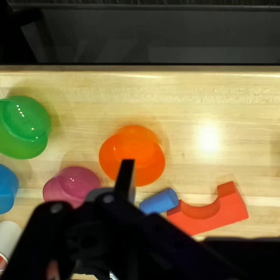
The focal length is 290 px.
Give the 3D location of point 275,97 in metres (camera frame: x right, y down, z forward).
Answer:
(0.225, -0.071, 0.458)

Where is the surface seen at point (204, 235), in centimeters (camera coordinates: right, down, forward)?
(14.8, 21.8, 64.3)

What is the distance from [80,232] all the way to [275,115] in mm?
451

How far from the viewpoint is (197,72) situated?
45.5 cm

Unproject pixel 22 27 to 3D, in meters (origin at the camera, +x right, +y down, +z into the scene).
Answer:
(-0.565, -0.544, 1.432)

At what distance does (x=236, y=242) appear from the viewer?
0.092 m

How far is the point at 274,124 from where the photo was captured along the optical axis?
1.583 feet

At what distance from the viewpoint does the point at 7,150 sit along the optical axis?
1.793 feet

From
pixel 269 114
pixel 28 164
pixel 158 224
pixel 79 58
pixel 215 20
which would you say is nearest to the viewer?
pixel 158 224

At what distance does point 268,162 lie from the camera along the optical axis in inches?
20.69

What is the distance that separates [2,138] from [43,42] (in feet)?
3.462

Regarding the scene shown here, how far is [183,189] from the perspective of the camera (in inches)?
23.03

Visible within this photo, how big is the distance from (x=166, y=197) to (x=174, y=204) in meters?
0.021

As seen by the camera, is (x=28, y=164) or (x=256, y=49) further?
(x=256, y=49)

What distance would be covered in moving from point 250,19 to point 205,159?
3.333ft

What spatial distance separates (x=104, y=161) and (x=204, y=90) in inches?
8.49

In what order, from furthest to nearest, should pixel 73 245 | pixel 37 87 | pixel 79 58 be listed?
1. pixel 79 58
2. pixel 37 87
3. pixel 73 245

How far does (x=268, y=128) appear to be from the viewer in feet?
1.606

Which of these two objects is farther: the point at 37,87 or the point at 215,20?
the point at 215,20

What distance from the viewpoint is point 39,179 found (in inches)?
24.30

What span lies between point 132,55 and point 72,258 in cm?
139.1

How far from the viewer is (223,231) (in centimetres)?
63.9

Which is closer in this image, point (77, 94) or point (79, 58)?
point (77, 94)
